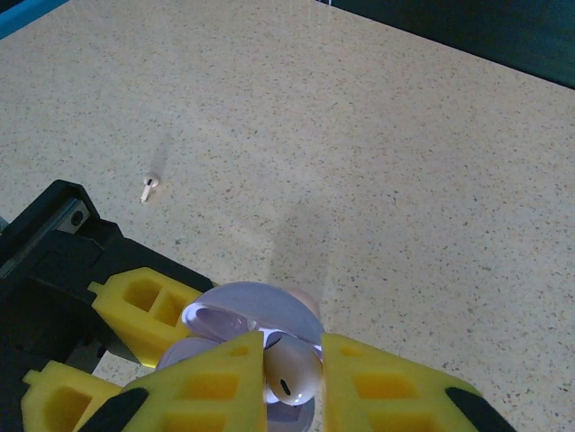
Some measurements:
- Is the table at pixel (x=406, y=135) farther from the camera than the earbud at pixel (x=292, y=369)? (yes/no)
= Yes.
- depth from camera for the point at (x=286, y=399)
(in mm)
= 92
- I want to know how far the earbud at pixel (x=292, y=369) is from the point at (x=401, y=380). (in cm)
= 3
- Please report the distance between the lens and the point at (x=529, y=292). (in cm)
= 30
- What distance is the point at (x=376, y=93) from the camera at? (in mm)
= 433
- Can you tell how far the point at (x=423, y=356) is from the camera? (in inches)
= 11
